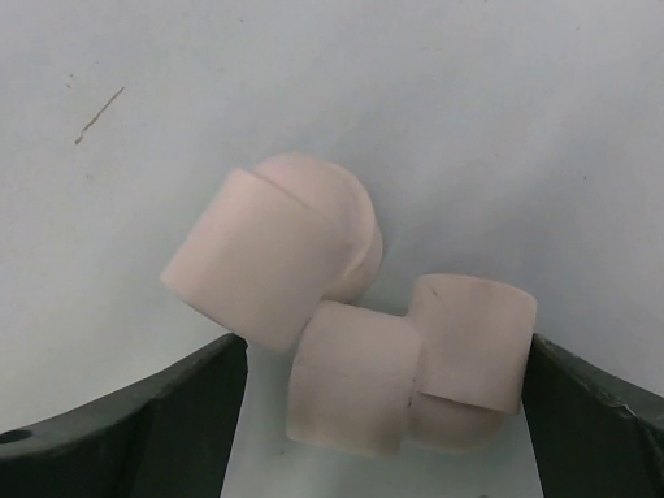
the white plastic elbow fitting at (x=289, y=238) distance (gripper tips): 5.2 centimeters
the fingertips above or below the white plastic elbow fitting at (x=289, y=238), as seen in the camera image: below
